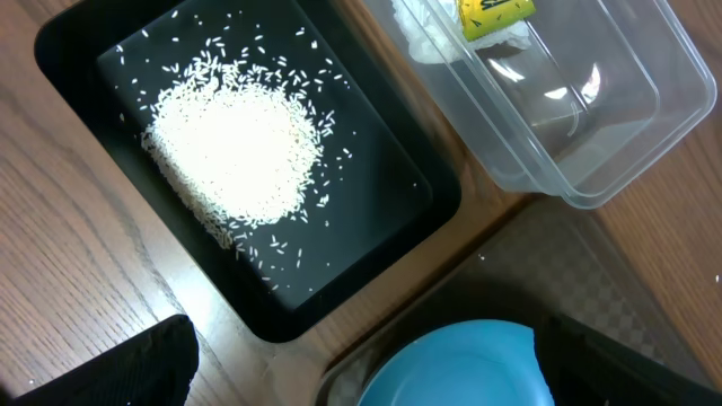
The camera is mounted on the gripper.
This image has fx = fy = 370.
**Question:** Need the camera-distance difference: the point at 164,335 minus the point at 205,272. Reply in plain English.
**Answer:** Something like -19.2 centimetres.

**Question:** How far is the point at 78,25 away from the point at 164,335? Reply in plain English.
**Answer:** Roughly 28.6 centimetres in a straight line.

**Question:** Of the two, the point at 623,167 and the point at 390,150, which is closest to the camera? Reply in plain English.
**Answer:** Should be the point at 623,167.

